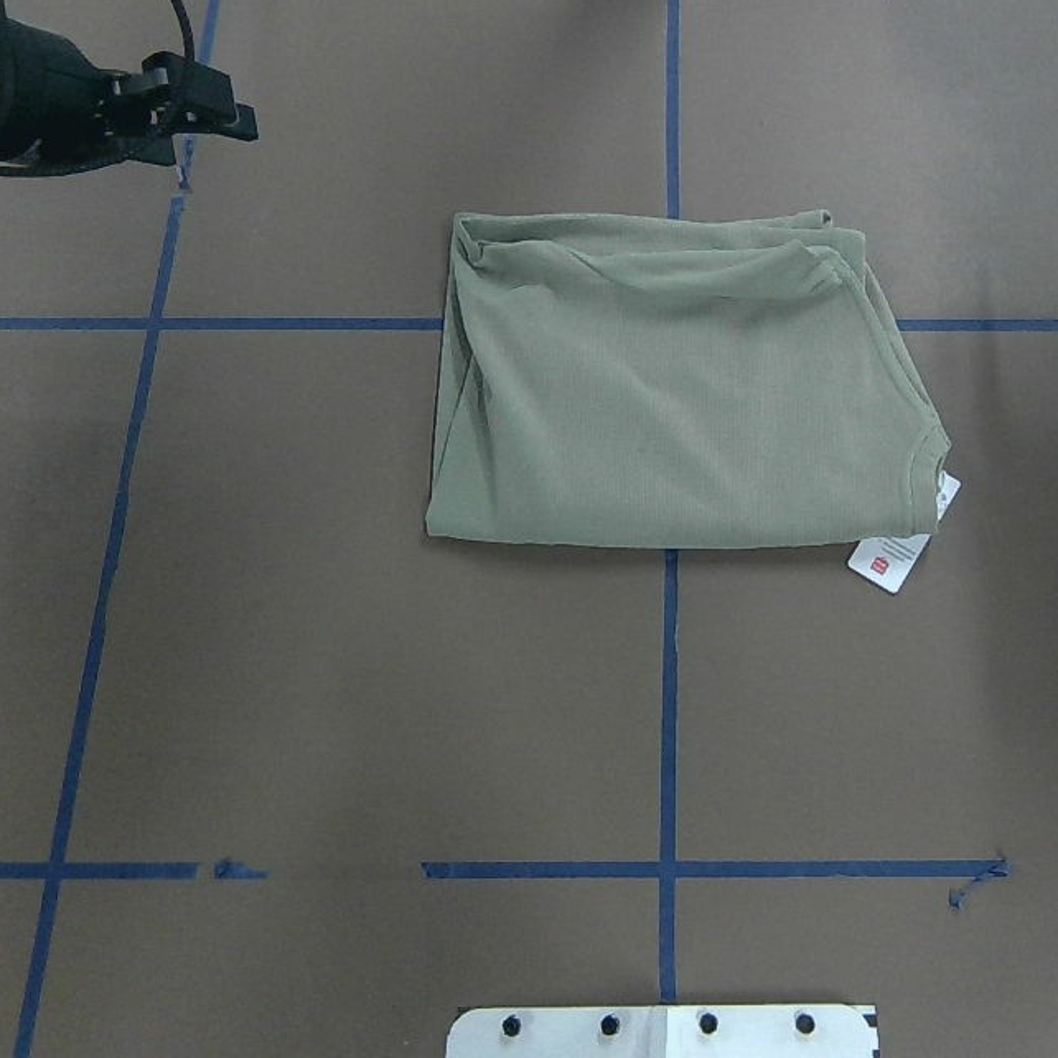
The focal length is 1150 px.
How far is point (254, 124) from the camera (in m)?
0.72
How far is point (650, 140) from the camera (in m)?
0.96
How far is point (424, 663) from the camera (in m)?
0.81
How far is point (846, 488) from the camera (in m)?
0.82
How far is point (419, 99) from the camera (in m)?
0.97
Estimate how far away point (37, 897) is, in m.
0.74
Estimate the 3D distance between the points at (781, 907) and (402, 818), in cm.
25.7
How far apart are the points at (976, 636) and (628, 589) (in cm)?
24.9
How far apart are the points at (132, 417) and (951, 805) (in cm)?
65.6
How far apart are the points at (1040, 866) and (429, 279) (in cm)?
61.9
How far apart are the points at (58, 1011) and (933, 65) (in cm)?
94.7
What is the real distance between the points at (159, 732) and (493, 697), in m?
0.23
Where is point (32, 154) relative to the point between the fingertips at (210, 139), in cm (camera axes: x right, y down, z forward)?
-3.6, 4.6, -13.7
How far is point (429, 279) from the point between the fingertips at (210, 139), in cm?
20.2
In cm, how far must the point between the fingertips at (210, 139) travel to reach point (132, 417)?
23.5
